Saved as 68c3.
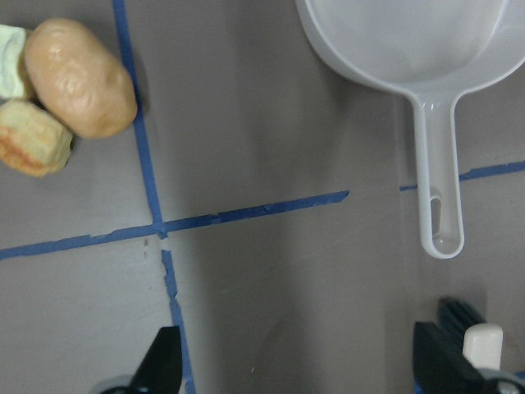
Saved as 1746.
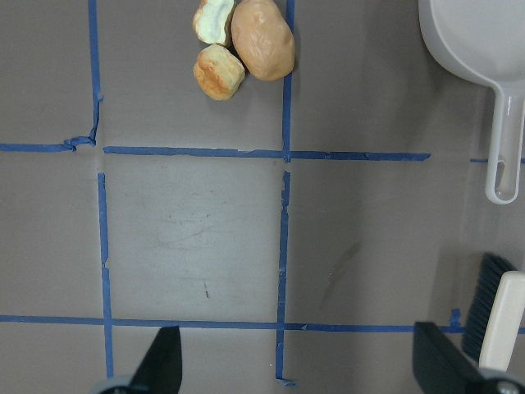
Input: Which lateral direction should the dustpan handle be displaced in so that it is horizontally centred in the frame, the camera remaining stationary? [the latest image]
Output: Left.
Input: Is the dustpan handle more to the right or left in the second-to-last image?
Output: Right.
